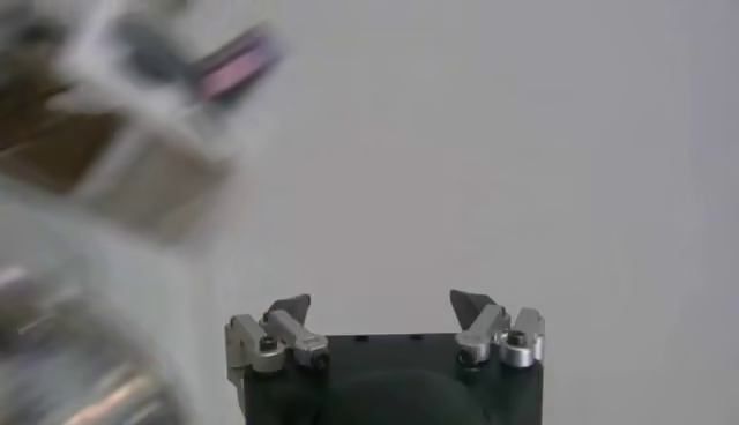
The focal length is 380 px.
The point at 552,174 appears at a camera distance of 38 centimetres.
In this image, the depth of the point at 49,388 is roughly 29 centimetres.
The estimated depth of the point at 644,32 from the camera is 37 centimetres.
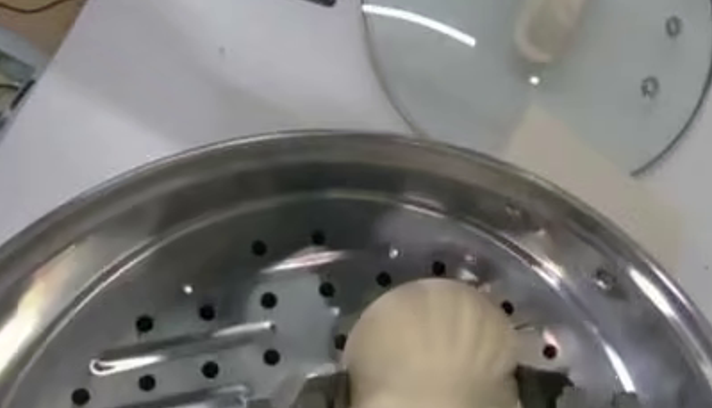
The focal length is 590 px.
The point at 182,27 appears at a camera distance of 42 centimetres.
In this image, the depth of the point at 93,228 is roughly 22 centimetres.
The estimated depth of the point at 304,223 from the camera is 25 centimetres.
